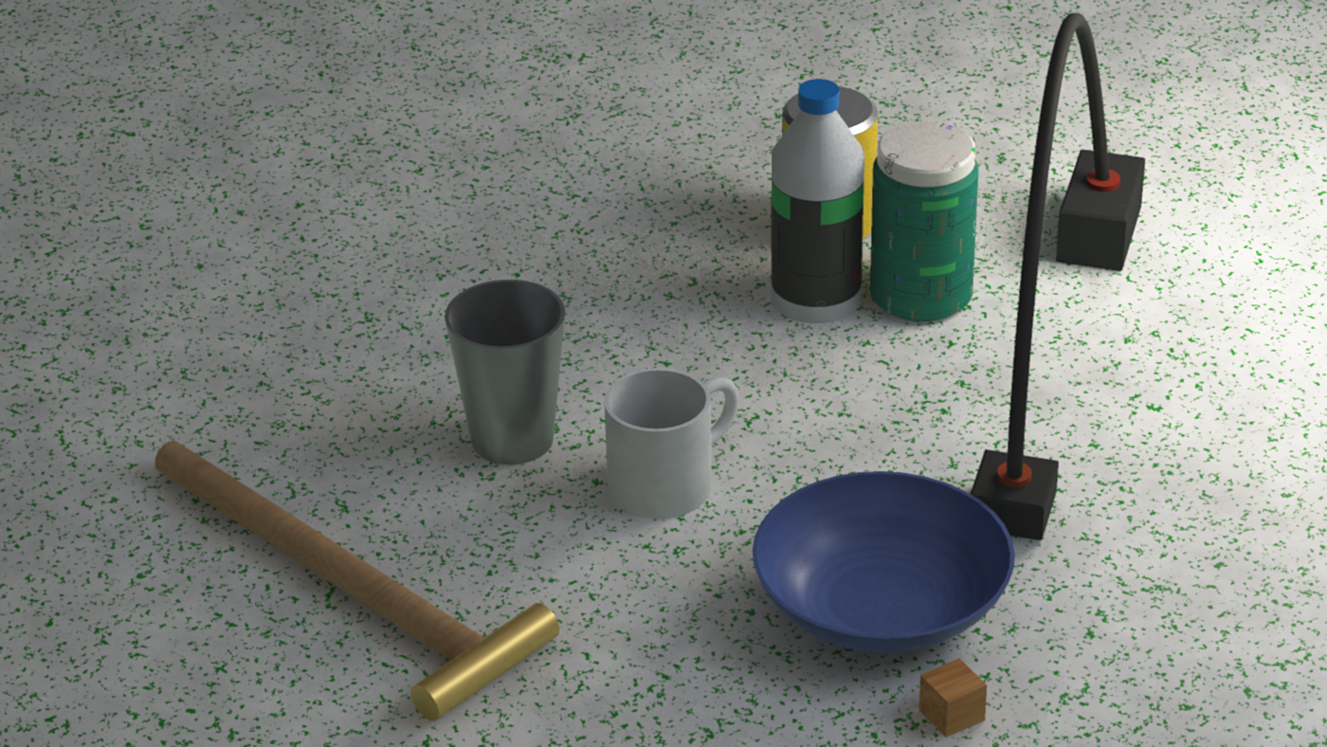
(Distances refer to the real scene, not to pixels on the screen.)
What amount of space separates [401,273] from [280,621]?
1.366 feet

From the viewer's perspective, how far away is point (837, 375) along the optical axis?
2311 mm

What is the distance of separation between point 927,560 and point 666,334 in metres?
0.33

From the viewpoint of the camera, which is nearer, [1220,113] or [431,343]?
[431,343]

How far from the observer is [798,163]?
7.519 ft

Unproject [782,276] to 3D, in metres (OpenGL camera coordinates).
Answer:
(0.090, 0.073, -2.355)

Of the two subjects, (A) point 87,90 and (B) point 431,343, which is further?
(A) point 87,90

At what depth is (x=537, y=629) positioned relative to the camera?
205.4cm

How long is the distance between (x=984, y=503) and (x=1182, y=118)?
0.61 meters

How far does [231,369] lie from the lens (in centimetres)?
233.3

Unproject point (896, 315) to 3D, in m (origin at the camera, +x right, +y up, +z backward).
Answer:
(0.177, 0.044, -2.362)

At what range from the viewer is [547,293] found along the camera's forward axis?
2212mm

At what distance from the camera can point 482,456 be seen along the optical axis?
2238 millimetres

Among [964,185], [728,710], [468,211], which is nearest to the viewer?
[728,710]

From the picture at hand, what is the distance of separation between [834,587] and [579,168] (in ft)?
1.87

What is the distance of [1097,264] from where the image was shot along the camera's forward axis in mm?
2415

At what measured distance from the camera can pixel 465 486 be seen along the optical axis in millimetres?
2213
